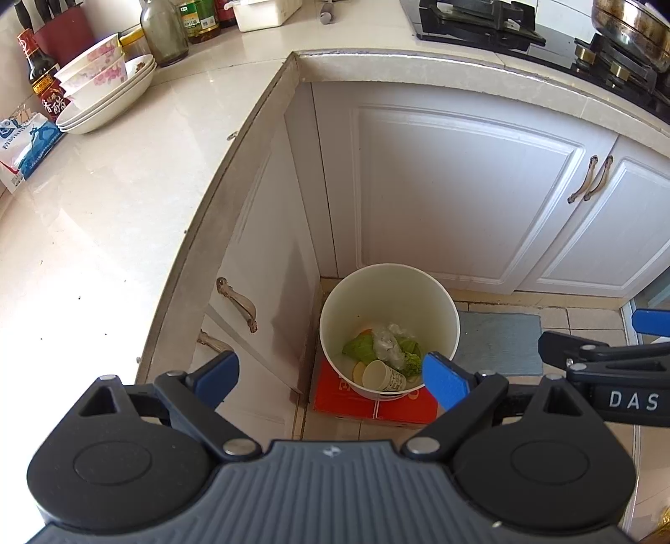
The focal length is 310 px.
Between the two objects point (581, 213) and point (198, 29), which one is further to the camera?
point (581, 213)

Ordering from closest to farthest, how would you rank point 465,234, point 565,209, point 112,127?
point 112,127 → point 565,209 → point 465,234

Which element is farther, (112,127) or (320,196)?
(320,196)

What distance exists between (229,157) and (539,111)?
0.49m

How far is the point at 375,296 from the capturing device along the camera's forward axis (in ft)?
2.14

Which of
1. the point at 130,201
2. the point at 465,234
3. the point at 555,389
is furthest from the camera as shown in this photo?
the point at 465,234

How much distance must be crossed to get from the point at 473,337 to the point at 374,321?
0.43 metres

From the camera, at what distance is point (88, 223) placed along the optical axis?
0.21 meters

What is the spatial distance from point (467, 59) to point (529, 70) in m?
0.10

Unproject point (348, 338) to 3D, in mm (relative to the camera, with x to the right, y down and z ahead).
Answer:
(41, 137, 742)

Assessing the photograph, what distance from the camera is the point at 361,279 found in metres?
0.59

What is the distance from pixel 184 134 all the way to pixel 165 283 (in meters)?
0.17

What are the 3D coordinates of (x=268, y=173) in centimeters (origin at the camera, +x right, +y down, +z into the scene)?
(-10.0, -17.0, 46.5)

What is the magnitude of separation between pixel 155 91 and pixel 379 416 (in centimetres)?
79.8

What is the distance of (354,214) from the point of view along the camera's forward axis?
2.383ft

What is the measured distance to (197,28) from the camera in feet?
1.40

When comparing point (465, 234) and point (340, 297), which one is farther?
point (465, 234)

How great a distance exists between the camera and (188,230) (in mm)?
193

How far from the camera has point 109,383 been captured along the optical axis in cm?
7.9

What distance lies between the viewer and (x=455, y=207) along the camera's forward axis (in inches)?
25.19

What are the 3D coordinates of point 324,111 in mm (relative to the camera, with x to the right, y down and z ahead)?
(-13, -295, 485)

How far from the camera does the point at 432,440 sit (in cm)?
6.2

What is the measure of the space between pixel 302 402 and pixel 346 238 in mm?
468
